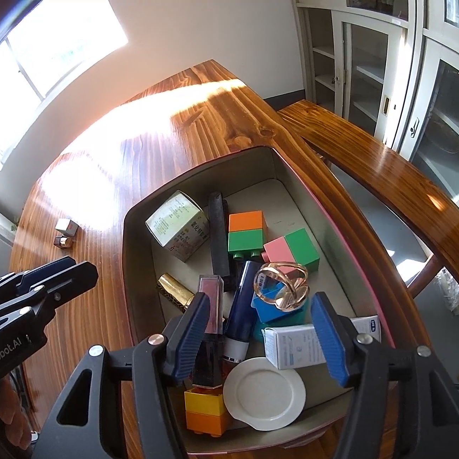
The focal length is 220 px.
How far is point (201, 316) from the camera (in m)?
0.10
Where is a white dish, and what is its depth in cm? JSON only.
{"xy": [262, 395], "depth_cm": 13.7}
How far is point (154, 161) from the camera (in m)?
0.32
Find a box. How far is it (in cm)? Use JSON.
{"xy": [178, 225], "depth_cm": 18.8}
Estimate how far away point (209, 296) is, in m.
0.16
